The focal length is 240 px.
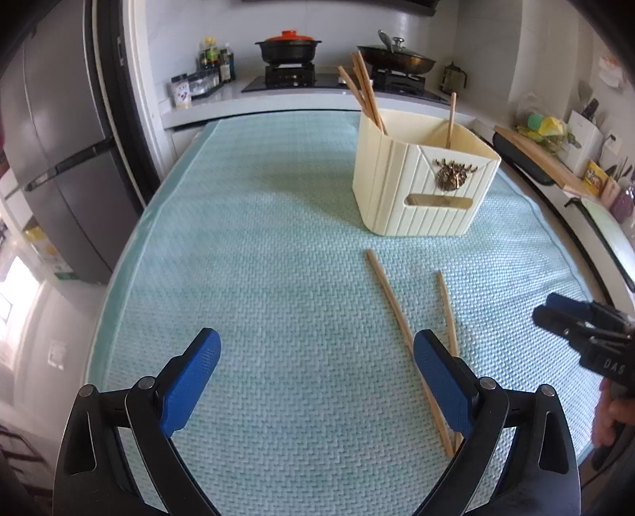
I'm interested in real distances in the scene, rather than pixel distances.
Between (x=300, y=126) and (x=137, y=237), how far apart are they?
441mm

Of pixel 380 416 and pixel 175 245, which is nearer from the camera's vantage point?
pixel 380 416

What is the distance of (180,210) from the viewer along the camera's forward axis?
326mm

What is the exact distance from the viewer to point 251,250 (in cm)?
27.8

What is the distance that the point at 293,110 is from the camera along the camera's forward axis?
62.0 centimetres

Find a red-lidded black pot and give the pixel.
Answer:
(288, 48)

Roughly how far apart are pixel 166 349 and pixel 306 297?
15.1 centimetres

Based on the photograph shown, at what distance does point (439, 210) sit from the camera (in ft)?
0.856

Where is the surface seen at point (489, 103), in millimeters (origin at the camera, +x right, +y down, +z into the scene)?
(767, -704, 702)

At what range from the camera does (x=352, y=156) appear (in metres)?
0.435

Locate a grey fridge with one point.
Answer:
(68, 159)

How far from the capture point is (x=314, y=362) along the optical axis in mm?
199

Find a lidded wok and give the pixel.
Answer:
(397, 58)

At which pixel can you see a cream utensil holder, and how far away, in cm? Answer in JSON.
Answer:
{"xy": [421, 187], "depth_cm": 23.6}

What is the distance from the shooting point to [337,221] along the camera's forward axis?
0.312m

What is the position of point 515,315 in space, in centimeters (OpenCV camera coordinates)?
(24.4, 6.5, 22.1)

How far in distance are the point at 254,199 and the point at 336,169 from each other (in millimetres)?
153

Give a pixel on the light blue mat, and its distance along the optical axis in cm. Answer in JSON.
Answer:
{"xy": [258, 258], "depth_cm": 27.1}

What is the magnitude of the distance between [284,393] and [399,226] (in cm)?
22.1

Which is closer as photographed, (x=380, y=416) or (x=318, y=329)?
(x=380, y=416)

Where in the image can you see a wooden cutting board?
[544, 159]

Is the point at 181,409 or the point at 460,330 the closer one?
the point at 181,409

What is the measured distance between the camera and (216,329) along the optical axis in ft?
0.704
